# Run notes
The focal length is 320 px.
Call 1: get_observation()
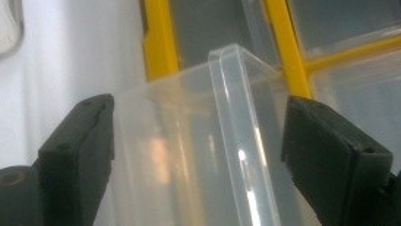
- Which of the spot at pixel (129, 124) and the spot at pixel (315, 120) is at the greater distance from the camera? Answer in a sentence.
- The spot at pixel (129, 124) is farther.
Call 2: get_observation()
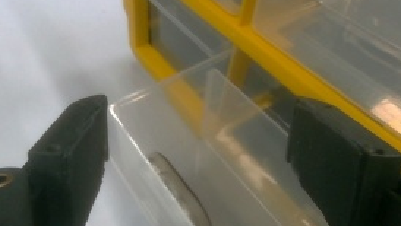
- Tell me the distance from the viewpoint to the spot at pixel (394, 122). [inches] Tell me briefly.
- 5.7 inches or so.
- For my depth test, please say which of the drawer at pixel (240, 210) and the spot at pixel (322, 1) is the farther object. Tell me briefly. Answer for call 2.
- Probably the drawer at pixel (240, 210).
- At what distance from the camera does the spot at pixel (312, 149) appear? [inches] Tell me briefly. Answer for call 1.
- Approximately 3.5 inches.
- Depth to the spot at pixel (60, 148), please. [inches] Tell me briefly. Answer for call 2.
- 2.6 inches from the camera.
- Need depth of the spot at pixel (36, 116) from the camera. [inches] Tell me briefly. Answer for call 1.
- Close to 6.3 inches.
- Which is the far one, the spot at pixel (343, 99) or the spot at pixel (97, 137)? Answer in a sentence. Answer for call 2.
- The spot at pixel (343, 99) is further away.
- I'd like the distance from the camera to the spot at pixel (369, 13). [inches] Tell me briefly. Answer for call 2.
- About 5.4 inches.
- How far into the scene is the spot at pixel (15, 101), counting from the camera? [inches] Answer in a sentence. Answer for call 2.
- It's 11.2 inches away.
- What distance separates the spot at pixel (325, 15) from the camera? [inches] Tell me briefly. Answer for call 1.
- Looks like 8.8 inches.
